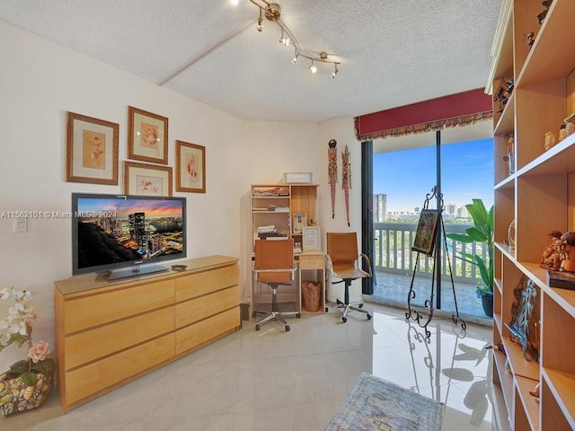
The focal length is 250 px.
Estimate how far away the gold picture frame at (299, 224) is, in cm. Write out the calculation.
Edges: (299, 213), (299, 233)
Physical size ~ 29.8 cm
Size in pixels = 233 - 213 = 20 px
Distance from the camera = focal length * physical size / size in pixels = 250 * 29.8 / 20 = 372.5 cm
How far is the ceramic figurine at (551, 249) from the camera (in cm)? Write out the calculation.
Edges: (552, 230), (551, 269)
Physical size ~ 15.1 cm
Size in pixels = sqrt((552 - 551)**2 + (269 - 230)**2) = 39 px
Distance from the camera = focal length * physical size / size in pixels = 250 * 15.1 / 39 = 96.8 cm
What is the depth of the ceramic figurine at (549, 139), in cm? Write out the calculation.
Edges: (549, 131), (547, 150)
Physical size ~ 7.9 cm
Size in pixels = sqrt((549 - 547)**2 + (150 - 131)**2) = 19 px
Distance from the camera = focal length * physical size / size in pixels = 250 * 7.9 / 19 = 103.9 cm
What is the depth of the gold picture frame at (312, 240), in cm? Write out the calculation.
Edges: (311, 226), (311, 251)
Physical size ~ 36.9 cm
Size in pixels = 251 - 226 = 25 px
Distance from the camera = focal length * physical size / size in pixels = 250 * 36.9 / 25 = 369.0 cm
